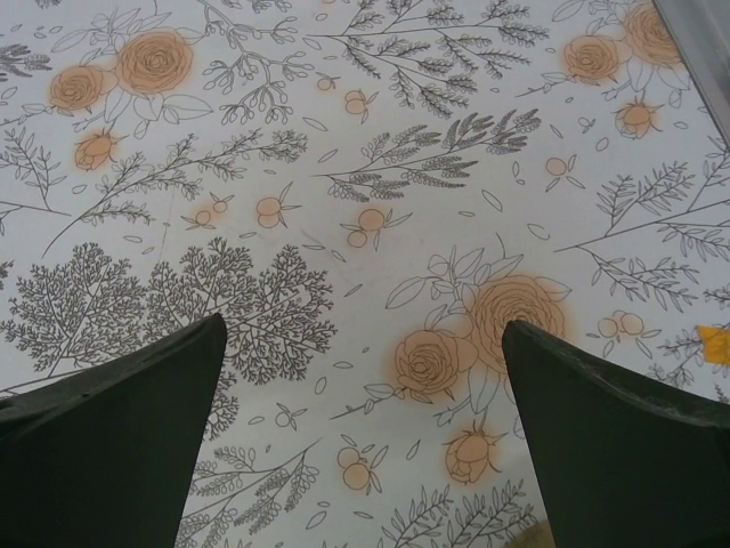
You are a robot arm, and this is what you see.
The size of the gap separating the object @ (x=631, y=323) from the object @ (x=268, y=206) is 0.156 m.
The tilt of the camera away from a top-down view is 15 degrees.
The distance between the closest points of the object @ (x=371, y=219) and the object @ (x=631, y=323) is 0.109 m.
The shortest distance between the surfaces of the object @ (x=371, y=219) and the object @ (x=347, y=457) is 0.093 m.
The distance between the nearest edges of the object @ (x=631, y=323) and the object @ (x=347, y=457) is 0.121 m.
